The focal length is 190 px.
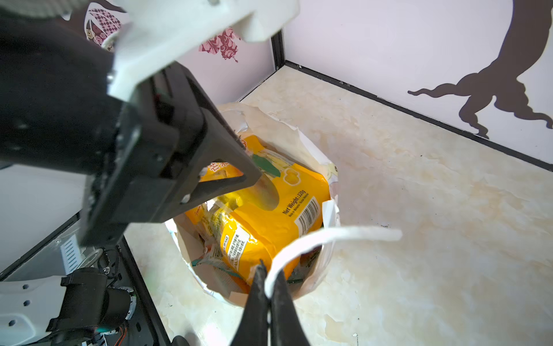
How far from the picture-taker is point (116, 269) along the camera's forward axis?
416 mm

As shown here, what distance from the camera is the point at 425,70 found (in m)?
0.465

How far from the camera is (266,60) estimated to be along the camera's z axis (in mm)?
743

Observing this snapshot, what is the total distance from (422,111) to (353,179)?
0.283 metres

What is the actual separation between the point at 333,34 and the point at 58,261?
0.911 meters

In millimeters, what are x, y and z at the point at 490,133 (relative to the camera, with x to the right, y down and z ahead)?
(510, -66, 445)

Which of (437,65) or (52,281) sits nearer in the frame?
(52,281)

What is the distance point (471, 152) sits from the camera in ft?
1.394

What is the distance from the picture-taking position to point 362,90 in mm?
597

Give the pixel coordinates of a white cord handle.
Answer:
(329, 235)

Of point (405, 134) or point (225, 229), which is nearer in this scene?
point (225, 229)

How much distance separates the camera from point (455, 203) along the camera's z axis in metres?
0.378

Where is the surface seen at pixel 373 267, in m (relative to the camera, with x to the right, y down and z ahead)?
(0.189, 0.174, 0.347)

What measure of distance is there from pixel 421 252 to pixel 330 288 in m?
0.174

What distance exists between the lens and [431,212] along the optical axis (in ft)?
1.237

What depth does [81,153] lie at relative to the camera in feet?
0.266

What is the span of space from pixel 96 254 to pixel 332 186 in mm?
565
